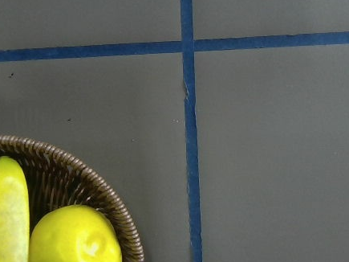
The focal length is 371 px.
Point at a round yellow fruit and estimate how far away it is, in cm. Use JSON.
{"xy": [75, 252], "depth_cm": 27.0}
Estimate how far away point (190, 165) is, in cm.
33.5
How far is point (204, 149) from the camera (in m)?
0.333
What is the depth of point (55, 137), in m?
0.337
